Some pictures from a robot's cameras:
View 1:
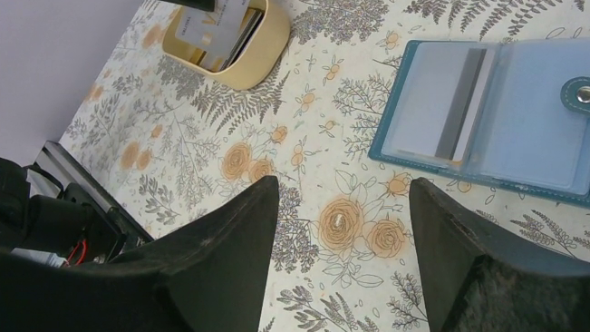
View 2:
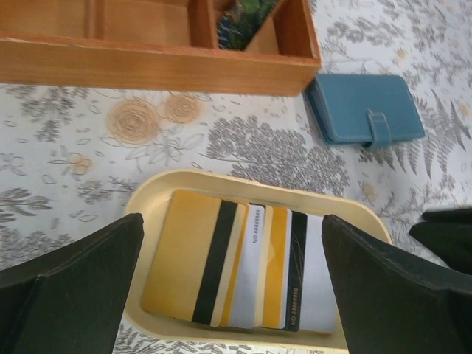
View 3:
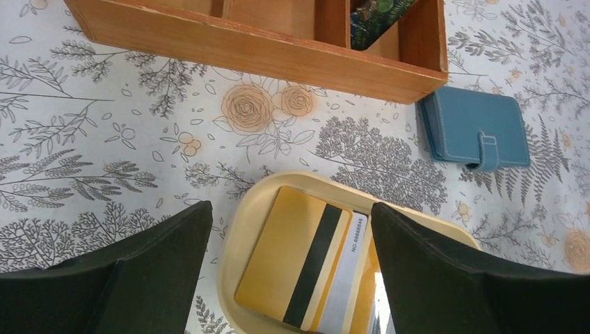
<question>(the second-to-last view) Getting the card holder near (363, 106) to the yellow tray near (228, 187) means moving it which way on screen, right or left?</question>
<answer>left</answer>
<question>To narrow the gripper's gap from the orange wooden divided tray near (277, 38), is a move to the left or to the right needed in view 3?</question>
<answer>left</answer>
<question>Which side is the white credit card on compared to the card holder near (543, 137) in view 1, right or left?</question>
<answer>left</answer>
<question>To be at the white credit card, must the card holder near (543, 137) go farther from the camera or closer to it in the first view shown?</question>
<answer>farther</answer>
